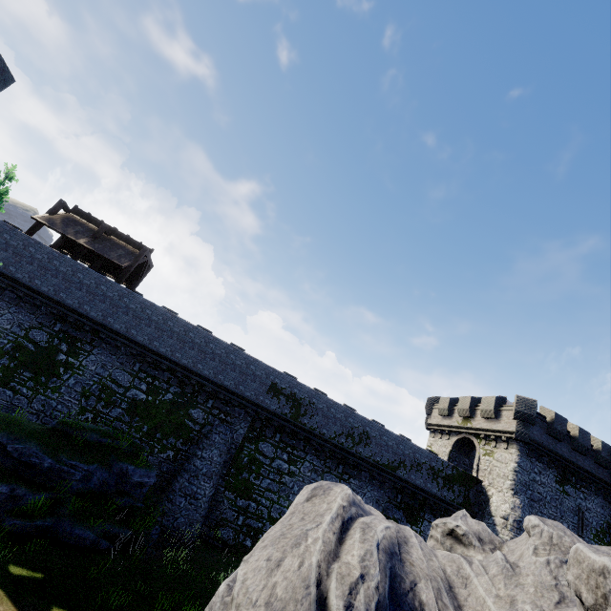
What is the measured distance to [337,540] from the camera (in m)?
2.24

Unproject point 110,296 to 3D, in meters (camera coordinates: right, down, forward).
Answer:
(-12.13, -0.56, 18.98)

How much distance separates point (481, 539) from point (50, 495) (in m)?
14.6

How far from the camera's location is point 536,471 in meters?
22.5

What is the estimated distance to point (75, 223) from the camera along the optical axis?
2084cm

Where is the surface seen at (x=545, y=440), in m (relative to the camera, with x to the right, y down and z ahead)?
(18.11, 10.19, 23.05)

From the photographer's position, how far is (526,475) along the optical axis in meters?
22.2

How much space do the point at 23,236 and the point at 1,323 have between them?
17.4 feet

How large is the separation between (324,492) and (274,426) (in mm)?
18668

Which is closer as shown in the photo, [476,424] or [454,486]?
[454,486]

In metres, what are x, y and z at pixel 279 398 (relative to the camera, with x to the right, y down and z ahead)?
(-1.77, 6.27, 20.56)

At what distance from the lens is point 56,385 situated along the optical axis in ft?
56.6

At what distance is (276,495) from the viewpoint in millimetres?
19281

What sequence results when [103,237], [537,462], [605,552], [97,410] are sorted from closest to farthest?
[605,552] → [97,410] → [103,237] → [537,462]

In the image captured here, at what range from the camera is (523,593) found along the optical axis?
88.4 inches

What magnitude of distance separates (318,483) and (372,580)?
3.50 ft

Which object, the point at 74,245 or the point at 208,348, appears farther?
the point at 74,245

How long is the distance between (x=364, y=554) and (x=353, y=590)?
0.27 meters

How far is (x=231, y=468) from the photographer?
18922 millimetres

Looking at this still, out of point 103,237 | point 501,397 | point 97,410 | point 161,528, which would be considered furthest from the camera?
point 501,397

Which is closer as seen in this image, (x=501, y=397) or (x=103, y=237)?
(x=103, y=237)

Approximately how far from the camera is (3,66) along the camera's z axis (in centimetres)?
1686

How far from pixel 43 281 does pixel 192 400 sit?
1125cm
